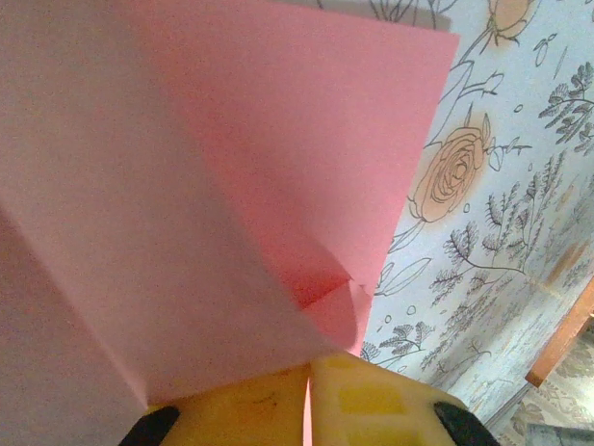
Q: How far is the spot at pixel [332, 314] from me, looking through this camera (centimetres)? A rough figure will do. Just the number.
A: 9
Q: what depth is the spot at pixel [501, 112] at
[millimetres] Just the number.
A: 96
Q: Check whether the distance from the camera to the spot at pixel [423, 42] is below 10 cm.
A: yes
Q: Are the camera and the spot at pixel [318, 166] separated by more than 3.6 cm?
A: yes
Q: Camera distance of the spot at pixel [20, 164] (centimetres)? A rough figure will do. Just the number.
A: 4
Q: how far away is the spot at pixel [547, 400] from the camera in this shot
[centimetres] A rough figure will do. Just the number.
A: 61
